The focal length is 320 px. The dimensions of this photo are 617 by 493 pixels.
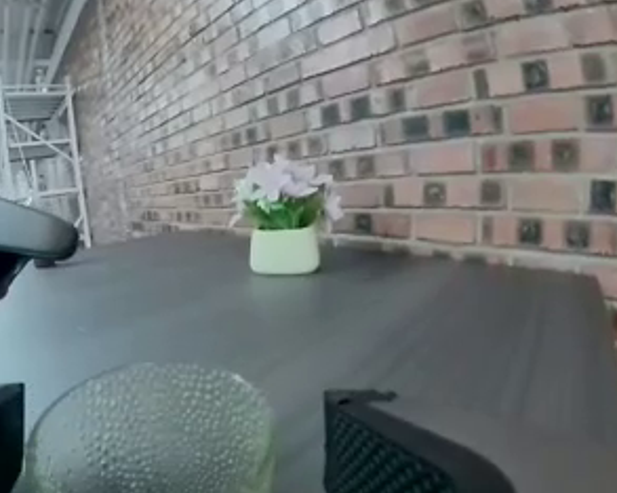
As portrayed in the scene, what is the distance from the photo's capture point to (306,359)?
1.005 feet

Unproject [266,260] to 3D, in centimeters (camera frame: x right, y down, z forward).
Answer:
(-7.2, 2.4, 57.1)

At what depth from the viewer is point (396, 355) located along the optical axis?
0.32m

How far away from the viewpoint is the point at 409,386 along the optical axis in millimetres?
267

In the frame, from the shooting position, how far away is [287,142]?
0.81 meters

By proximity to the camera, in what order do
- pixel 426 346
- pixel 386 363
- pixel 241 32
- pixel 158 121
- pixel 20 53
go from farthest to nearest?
1. pixel 20 53
2. pixel 158 121
3. pixel 241 32
4. pixel 426 346
5. pixel 386 363

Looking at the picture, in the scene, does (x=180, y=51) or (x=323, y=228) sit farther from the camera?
(x=180, y=51)

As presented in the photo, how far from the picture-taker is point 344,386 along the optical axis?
0.870 ft

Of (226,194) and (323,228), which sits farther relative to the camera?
(226,194)

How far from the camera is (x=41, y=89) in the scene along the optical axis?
68.55 inches

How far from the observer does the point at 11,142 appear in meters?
1.75

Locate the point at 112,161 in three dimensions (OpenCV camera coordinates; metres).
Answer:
(-1.134, -0.531, 1.610)

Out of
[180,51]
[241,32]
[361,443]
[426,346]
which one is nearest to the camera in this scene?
[361,443]

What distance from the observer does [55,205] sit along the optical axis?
2426 mm

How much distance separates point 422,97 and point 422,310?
1.315 ft

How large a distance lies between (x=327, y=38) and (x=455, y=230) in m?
0.48

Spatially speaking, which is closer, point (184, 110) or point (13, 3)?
point (184, 110)

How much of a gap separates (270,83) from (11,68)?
3500mm

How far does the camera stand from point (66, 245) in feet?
0.48

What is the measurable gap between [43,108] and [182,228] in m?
2.27

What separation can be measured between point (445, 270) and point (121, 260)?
70.8 centimetres

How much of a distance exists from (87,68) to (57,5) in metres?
1.28

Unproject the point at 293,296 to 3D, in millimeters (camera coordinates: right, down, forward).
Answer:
(-19, 71, 472)
